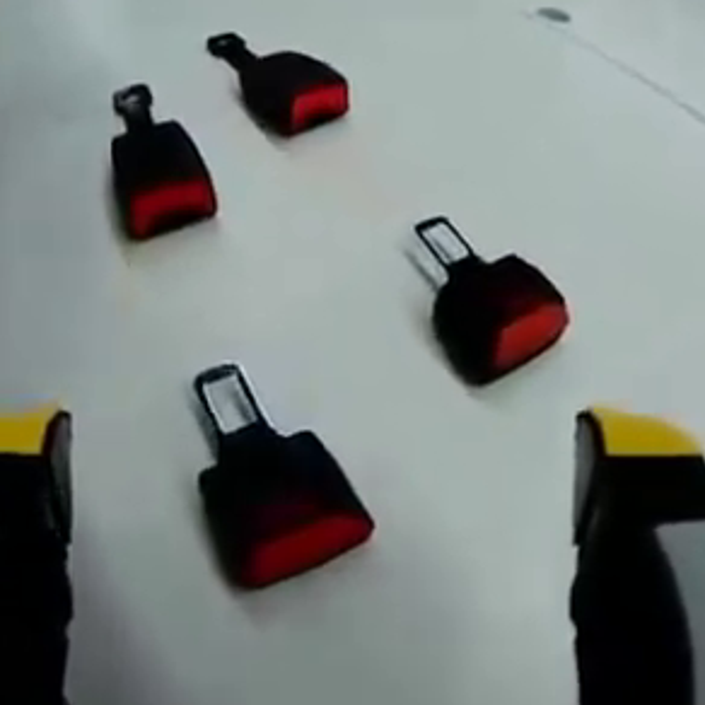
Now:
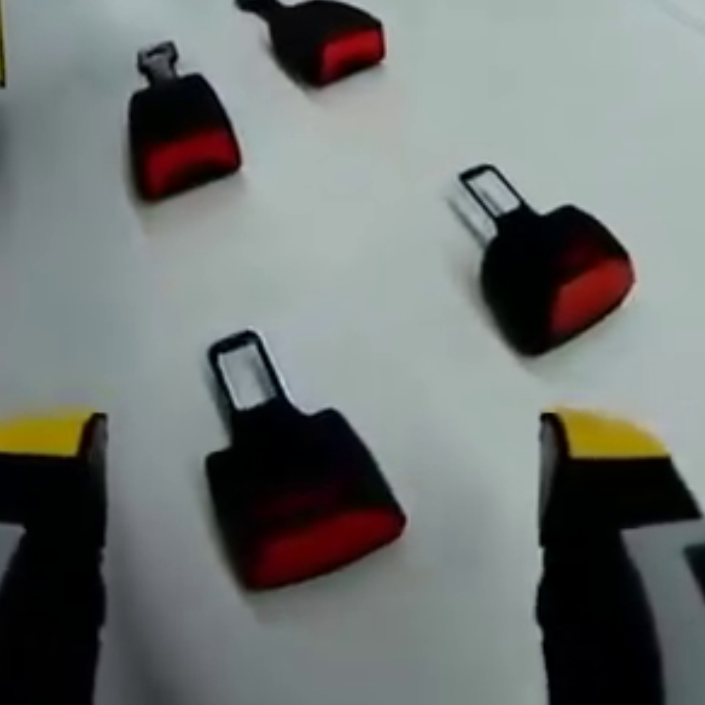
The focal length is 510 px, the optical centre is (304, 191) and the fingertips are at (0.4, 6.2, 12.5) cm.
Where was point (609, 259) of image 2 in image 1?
[547, 303]
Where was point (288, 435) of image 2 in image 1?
[269, 455]
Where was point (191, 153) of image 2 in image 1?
[172, 197]
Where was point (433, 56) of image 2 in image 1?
[392, 108]
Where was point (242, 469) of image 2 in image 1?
[229, 485]
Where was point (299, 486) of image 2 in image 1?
[280, 498]
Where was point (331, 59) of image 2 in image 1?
[299, 111]
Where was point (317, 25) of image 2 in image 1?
[286, 78]
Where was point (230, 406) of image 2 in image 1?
[216, 430]
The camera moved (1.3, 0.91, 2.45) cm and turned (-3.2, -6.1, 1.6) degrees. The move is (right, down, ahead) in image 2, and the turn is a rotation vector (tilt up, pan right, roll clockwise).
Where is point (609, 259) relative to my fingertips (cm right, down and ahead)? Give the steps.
Same point in image 1: (547, 303)
Lens distortion: too large to triangulate
Depth ≈ 16.1 cm
Right of the camera ≈ 11.1 cm
Down from the camera ≈ 2.5 cm
From the fingertips = (right, down, depth) - fingertips = (11.1, 2.5, 16.1) - (0.4, 6.2, 12.5) = (10.7, -3.7, 3.6) cm
Would the fingertips close on that exact spot? no
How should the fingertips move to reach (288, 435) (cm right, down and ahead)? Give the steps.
Same point in image 1: (269, 455)
Lens distortion: large, but it mostly cancels out here
Without the rotation = (269, 455) rotated by (3.2, 6.1, -1.6) degrees = (330, 420)
Shift in x = 330 - 288 = 42 px
Pixels from centre = 330 - 304 = 26 px
Depth = (focal length · move right - pixels from centre · move ahead) / shift = (510 · 1.3 - 26 · 2.45) / 42 = (663 - 63.7) / 42 = 599.3 / 42 = 14.3 cm
Right of the camera ≈ -0.5 cm
Down from the camera ≈ 7.5 cm
From the fingertips = (right, down, depth) - fingertips = (-0.5, 7.5, 14.3) - (0.4, 6.2, 12.5) = (-0.9, 1.3, 1.8) cm
Would the fingertips close on that exact spot? no
